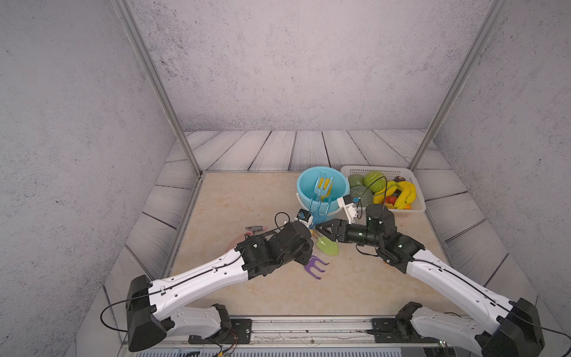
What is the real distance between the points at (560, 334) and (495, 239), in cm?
45.7
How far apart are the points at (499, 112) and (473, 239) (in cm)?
45.9
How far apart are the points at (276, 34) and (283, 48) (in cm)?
4.8
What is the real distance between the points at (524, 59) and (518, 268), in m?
0.618
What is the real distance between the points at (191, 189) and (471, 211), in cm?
128.4
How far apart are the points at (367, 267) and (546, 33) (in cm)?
86.5
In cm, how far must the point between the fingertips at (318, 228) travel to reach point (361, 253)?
14.9
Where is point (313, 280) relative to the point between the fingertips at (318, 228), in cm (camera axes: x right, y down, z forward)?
-0.2, 22.1, 13.1
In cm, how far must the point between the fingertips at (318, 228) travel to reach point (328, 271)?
25.7
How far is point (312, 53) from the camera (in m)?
0.831
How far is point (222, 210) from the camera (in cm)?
107.7
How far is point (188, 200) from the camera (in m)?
1.166
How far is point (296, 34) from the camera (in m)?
0.789
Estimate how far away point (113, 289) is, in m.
0.682
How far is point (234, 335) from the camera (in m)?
0.730
